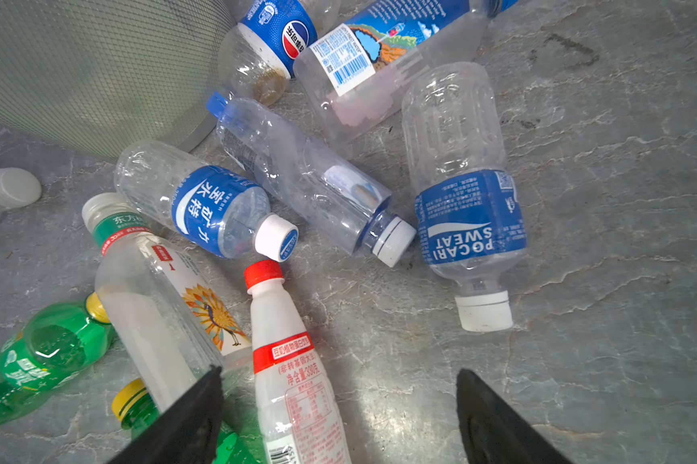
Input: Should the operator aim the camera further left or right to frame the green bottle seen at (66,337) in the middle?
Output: Left.
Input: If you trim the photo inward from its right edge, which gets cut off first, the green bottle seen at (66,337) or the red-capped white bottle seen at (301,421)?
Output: The red-capped white bottle.
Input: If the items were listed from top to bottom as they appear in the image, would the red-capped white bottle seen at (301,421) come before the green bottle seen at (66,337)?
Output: No.
